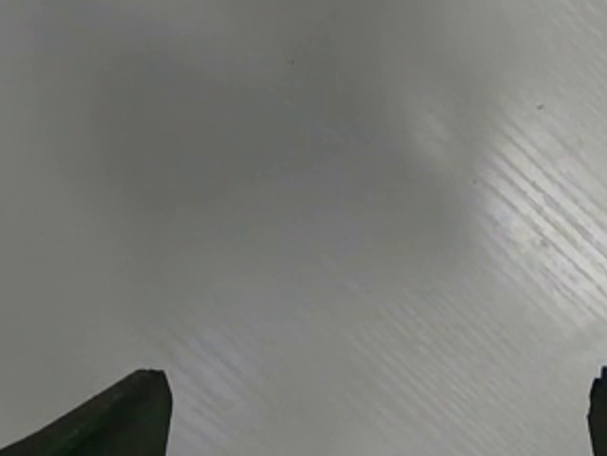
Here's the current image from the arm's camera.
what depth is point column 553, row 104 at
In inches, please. 9.5 inches or so.
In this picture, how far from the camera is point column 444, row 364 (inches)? Somewhere near 10.4 inches.
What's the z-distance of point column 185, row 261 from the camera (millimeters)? The depth is 263 millimeters.
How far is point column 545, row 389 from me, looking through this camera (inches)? Looks like 10.4 inches.
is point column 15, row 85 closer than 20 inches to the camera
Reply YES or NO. YES
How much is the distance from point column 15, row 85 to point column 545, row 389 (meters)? Best guess: 0.189 meters.
